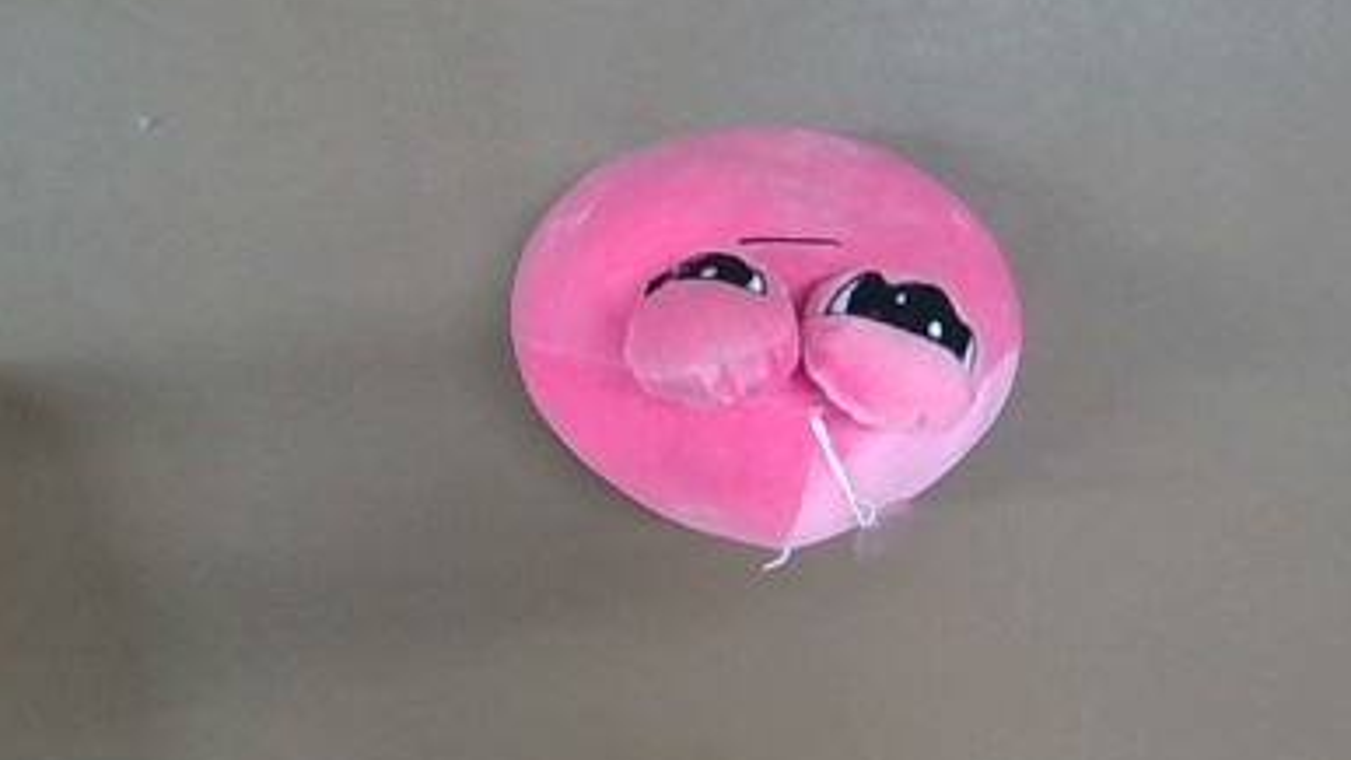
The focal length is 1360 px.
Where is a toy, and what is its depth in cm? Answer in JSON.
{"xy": [768, 323], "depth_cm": 38.9}
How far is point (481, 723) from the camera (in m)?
0.62
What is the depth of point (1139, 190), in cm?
56.3
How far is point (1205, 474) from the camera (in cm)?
58.9
